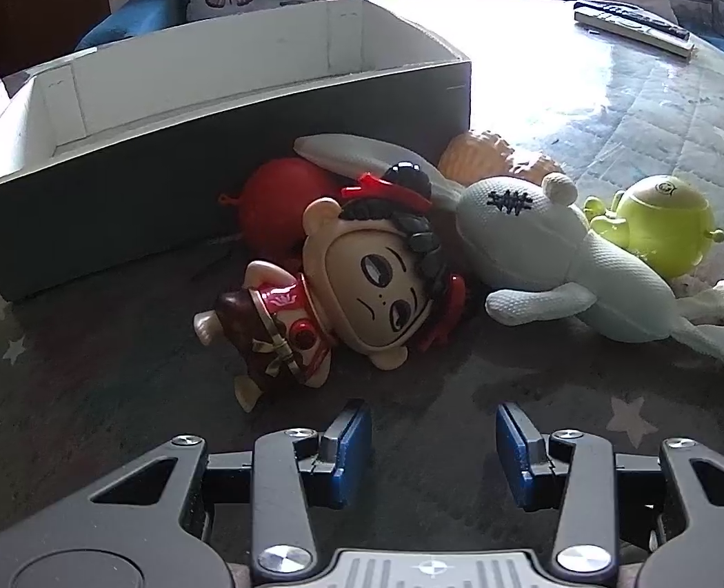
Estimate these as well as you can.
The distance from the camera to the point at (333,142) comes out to 0.224 m.
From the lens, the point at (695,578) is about 0.049 m away.
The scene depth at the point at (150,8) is 1.251 m.
